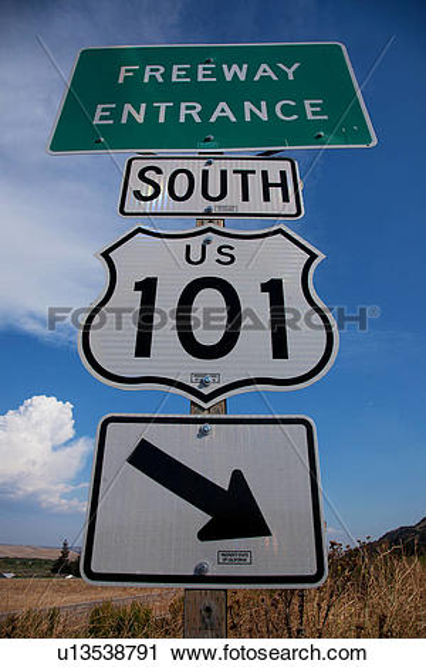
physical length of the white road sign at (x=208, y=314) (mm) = 690
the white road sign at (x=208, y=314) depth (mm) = 1187
